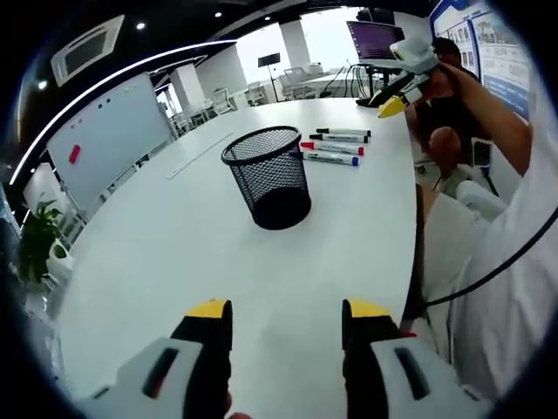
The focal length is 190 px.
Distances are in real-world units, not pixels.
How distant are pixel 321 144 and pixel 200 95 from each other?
258.23 inches

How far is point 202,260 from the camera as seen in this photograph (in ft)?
0.698

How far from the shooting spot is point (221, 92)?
124.80 inches

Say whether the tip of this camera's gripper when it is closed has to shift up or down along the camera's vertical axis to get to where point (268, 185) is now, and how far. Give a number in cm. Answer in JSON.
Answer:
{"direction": "up", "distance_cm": 7.8}

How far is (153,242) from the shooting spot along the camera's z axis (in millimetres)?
264

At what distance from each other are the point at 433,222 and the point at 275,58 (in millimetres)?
4786

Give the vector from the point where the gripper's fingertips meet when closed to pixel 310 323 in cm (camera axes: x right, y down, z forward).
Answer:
(2.4, 4.4, 1.2)

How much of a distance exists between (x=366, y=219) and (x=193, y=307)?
0.223 metres

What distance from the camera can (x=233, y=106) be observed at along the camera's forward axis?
348.6 cm

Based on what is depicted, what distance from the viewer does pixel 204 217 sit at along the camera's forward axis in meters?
0.276

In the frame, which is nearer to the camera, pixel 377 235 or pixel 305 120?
pixel 377 235

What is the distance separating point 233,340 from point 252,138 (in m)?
0.226

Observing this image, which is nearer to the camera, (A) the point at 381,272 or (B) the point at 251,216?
(A) the point at 381,272

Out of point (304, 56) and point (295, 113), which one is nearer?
point (295, 113)

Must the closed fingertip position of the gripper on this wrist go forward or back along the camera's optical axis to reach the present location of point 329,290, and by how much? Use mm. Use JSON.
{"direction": "forward", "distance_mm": 30}

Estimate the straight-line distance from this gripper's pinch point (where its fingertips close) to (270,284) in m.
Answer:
0.054

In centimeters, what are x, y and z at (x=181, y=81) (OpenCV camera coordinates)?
(-345.4, -435.3, 423.0)

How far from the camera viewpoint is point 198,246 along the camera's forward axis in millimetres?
233

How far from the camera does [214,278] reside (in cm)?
19.0

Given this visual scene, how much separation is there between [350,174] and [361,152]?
6.5 cm

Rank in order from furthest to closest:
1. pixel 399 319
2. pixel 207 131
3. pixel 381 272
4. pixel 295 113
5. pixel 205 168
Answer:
1. pixel 207 131
2. pixel 295 113
3. pixel 205 168
4. pixel 381 272
5. pixel 399 319

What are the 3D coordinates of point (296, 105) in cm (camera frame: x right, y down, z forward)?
(4.7, -48.3, 73.0)

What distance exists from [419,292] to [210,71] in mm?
6840

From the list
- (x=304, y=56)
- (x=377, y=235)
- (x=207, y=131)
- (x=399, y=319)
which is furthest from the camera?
(x=304, y=56)

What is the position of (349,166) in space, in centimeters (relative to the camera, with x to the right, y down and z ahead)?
(10.5, -7.7, 28.6)

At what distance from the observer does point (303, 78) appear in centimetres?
250.6

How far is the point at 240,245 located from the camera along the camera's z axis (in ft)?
0.715
